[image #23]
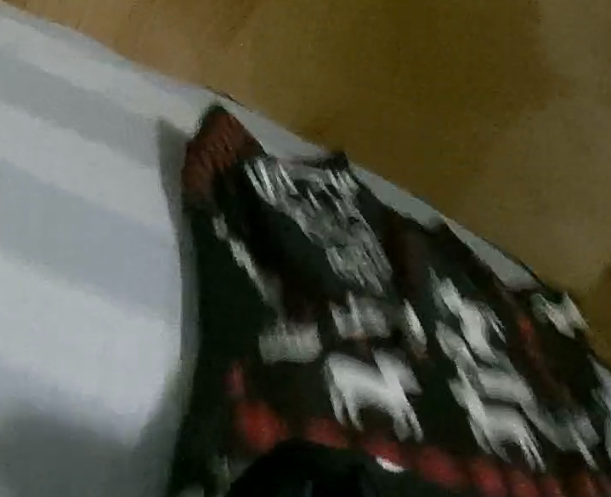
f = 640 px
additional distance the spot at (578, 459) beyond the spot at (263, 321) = 8cm
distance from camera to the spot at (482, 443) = 35cm
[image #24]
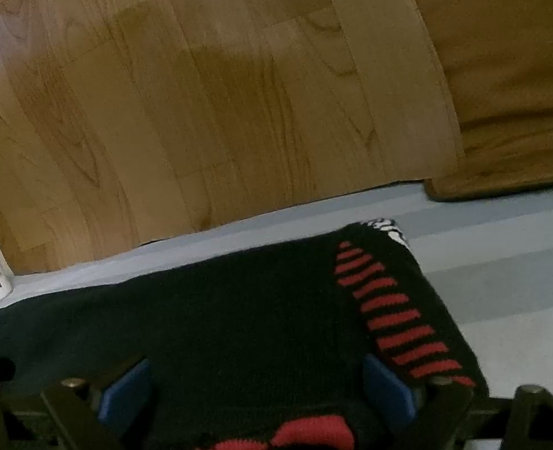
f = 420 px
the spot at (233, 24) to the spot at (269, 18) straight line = 4cm
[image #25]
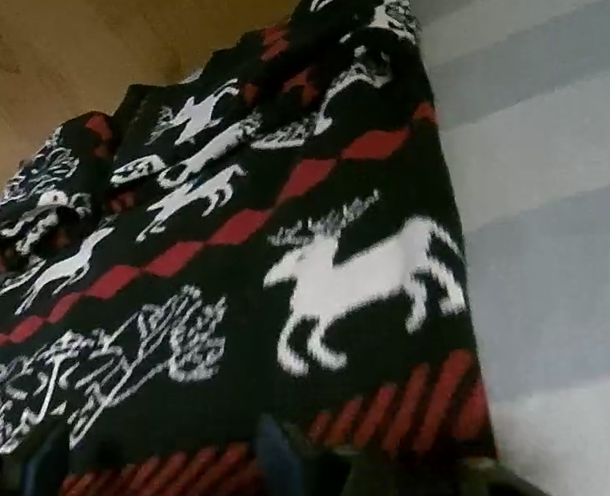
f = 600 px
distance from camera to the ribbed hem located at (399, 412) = 14cm
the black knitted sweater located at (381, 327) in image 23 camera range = 35cm
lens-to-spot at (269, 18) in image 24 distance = 39cm
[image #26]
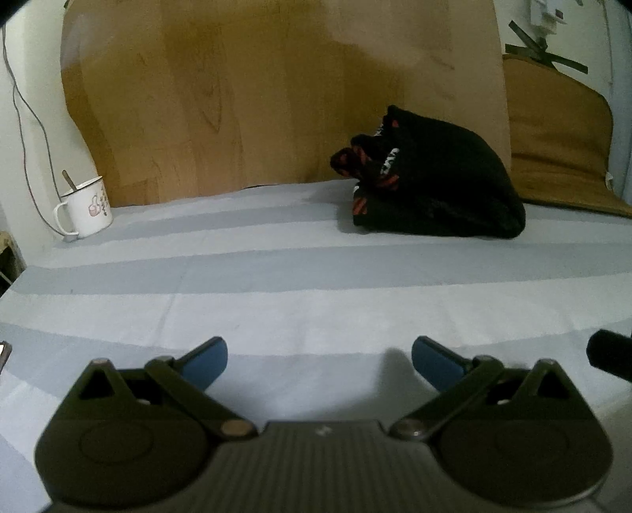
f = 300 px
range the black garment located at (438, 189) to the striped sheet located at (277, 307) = 18cm
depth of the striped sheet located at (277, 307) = 20cm
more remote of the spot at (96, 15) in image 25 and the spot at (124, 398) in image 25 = the spot at (96, 15) in image 25
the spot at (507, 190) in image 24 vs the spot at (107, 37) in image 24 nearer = the spot at (507, 190) in image 24
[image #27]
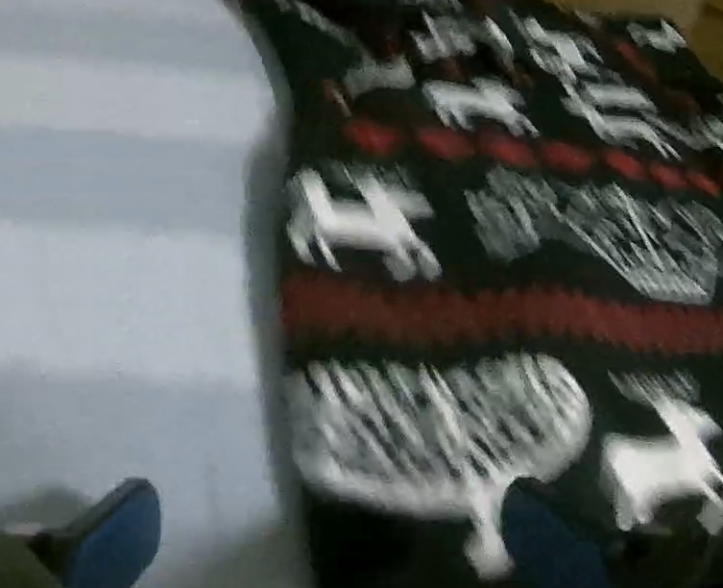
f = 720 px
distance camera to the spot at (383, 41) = 36cm
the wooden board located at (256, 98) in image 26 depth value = 40cm
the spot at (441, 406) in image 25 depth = 14cm
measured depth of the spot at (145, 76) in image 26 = 34cm
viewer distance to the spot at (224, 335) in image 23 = 30cm
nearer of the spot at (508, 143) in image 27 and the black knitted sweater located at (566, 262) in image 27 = the black knitted sweater located at (566, 262) in image 27
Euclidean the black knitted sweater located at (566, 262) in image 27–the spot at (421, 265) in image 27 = 6cm
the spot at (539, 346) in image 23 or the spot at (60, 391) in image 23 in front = the spot at (60, 391) in image 23
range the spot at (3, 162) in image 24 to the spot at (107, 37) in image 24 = 24cm
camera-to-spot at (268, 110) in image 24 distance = 43cm
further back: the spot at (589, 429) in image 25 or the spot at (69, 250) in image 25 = the spot at (69, 250) in image 25
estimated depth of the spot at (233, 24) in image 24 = 40cm
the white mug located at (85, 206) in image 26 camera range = 36cm
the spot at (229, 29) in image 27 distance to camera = 38cm
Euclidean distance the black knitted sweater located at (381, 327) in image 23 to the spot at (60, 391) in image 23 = 18cm
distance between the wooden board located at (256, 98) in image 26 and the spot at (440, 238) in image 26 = 35cm
